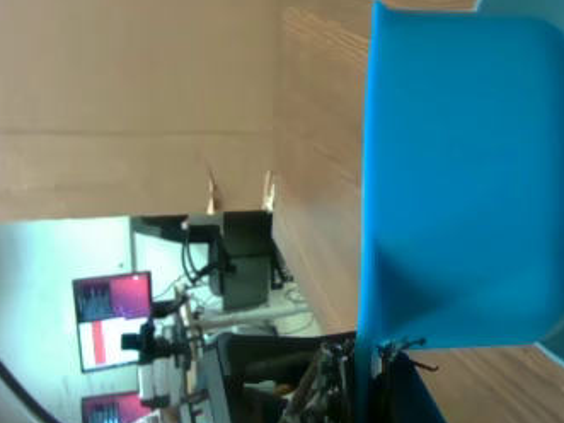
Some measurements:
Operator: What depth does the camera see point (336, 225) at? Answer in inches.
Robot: 28 inches
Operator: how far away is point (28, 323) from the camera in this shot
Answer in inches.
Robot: 154 inches
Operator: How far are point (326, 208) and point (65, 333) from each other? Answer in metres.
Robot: 3.66 metres
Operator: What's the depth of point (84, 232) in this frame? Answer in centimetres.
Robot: 379 centimetres
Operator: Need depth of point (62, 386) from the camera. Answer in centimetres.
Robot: 412 centimetres
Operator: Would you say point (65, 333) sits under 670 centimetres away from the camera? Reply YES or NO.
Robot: YES
